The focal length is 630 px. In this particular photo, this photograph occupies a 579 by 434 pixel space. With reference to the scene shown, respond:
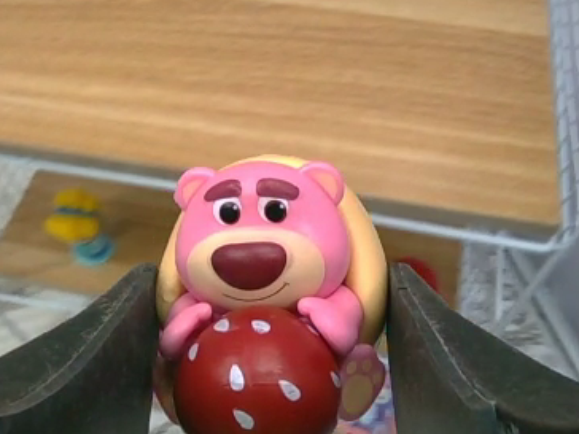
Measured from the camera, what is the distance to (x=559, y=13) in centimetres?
25.9

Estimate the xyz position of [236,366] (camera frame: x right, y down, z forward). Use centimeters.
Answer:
(-1.0, 2.7, 11.4)

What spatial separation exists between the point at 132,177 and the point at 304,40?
9.1 centimetres

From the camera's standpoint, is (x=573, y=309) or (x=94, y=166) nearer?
(x=94, y=166)

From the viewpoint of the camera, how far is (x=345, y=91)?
24.3cm

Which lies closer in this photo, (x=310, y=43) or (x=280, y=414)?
(x=280, y=414)

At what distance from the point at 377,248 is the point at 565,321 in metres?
0.565

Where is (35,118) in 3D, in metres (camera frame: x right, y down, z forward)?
(-0.096, -0.037, 0.236)

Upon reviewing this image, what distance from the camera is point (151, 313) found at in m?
0.130

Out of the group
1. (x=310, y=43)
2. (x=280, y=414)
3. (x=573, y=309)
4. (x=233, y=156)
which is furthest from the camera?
(x=573, y=309)

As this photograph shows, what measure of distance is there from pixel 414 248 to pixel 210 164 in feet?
0.594

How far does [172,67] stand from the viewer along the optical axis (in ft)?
0.820

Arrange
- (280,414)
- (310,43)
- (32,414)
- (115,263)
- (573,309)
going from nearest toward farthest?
(32,414), (280,414), (310,43), (115,263), (573,309)

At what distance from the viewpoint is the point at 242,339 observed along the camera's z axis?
4.60 inches

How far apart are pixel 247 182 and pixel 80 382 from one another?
0.184ft

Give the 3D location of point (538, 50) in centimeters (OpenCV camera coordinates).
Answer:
(10.4, -7.0, 25.5)

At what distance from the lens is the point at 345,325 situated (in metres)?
0.126

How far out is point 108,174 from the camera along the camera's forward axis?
0.769ft

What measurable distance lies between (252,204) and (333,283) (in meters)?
0.023

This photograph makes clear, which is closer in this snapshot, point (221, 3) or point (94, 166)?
point (94, 166)

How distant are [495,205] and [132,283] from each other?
137 mm

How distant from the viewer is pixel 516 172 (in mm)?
223

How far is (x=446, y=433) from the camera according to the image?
8.4cm
